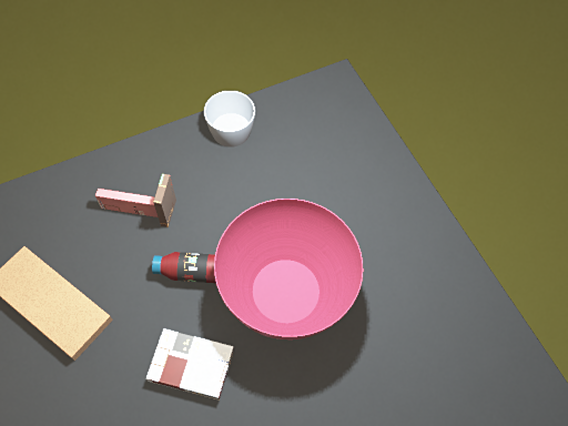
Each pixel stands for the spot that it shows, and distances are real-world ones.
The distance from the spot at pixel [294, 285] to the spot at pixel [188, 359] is 21.1 cm.
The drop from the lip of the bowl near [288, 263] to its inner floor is 11.7 cm.
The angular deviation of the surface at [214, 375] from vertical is 90°.
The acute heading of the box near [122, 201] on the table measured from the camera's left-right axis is 9°.
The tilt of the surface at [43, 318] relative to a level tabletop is 0°.
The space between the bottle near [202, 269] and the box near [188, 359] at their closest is 8.2 cm.
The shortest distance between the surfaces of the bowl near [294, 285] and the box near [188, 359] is 4.8 cm.
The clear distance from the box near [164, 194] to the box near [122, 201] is 0.6 cm.
